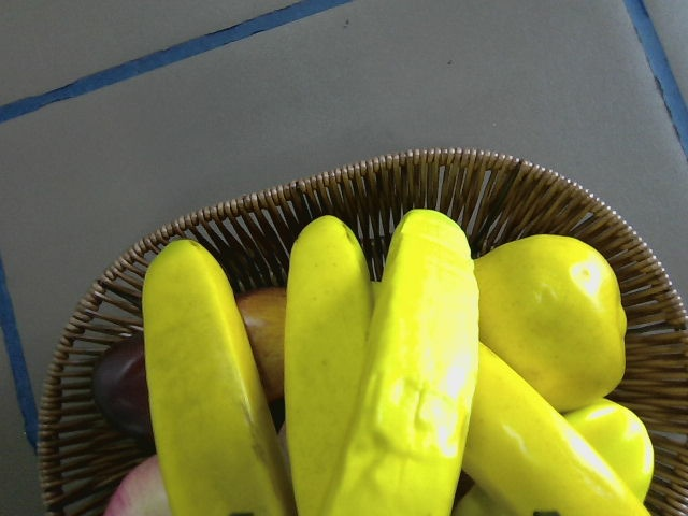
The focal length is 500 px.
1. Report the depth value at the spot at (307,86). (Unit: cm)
roughly 29.2 cm
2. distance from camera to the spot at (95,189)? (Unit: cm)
roughly 29.6 cm
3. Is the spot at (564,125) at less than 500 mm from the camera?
yes
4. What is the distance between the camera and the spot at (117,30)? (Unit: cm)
roughly 30.3 cm
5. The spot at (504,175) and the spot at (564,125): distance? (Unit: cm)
roughly 7.1 cm
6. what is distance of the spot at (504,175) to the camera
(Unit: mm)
roughly 240 mm
